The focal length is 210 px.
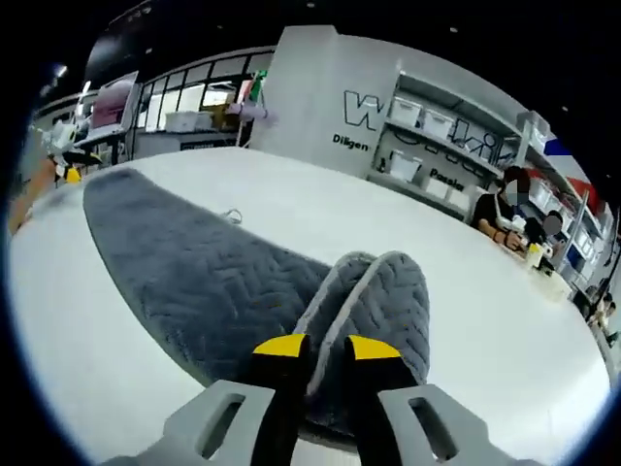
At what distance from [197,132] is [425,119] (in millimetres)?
2422

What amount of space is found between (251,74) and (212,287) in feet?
13.633

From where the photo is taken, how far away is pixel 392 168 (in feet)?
6.440

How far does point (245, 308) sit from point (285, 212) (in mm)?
229

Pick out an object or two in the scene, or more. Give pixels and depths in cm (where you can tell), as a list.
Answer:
- table [466, 320]: 21.0 cm
- towel [194, 272]

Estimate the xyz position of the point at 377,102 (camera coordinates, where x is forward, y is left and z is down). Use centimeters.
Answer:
(206.0, -69.4, -174.0)

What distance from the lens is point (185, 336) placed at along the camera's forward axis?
114 mm

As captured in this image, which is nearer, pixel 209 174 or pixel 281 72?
pixel 209 174

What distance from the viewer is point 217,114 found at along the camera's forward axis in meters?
2.120

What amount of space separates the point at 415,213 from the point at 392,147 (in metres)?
1.983

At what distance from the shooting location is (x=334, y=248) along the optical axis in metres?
0.292

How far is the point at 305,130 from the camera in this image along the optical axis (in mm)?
2397

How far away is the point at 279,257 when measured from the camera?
0.226 metres

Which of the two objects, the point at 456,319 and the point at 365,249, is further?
the point at 365,249

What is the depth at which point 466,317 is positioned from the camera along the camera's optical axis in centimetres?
21.6

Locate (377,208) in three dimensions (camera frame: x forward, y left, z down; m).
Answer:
(0.548, -0.154, -0.094)

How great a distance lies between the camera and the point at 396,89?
1.768 metres

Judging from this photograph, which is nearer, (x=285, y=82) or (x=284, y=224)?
(x=284, y=224)
